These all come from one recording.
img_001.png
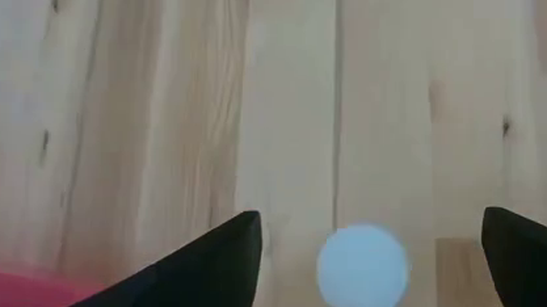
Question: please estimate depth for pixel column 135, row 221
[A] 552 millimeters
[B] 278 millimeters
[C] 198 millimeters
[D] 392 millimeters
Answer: [C]

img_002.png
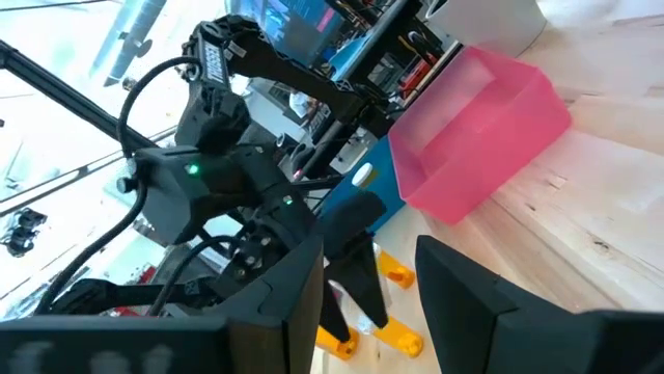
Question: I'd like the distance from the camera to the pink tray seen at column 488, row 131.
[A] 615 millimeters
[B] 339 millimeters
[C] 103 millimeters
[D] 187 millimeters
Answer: [B]

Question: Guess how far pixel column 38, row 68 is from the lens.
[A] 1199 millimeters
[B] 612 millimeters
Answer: [B]

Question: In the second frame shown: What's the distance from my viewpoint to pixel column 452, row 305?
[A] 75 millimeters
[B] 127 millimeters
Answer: [A]

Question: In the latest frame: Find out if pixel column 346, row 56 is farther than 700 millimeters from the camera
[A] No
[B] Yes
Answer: [B]

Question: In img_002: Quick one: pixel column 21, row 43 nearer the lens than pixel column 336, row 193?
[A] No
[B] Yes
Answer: [A]

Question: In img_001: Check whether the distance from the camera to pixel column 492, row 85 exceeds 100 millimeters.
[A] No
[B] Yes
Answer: [B]

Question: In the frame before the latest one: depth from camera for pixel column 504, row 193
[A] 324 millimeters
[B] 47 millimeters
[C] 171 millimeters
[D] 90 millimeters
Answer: [C]

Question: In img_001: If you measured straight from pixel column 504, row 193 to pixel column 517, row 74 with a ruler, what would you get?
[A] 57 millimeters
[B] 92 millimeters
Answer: [A]

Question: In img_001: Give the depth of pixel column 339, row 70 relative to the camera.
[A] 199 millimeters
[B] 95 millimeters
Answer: [A]

